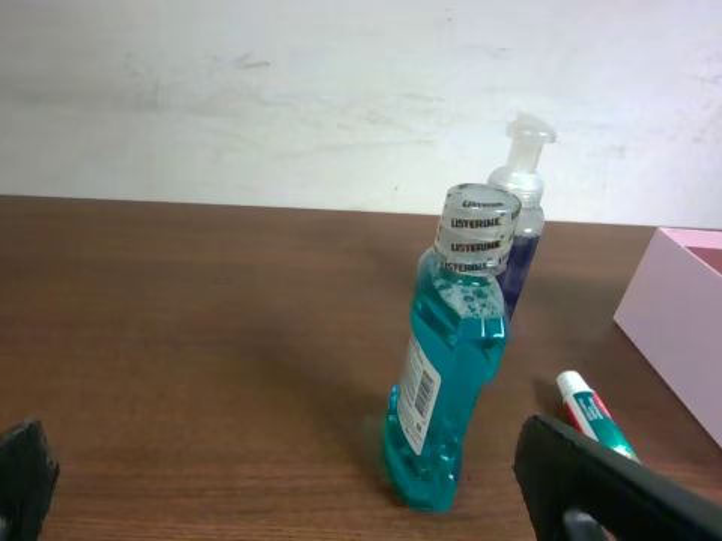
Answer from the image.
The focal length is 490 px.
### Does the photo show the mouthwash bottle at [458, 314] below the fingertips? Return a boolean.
False

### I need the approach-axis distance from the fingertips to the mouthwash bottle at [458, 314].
105 millimeters

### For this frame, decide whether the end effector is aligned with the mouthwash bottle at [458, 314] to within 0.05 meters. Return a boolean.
False

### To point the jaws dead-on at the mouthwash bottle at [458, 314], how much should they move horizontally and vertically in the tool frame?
71 millimeters right and 34 millimeters down

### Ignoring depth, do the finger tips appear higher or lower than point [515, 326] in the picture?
Lower

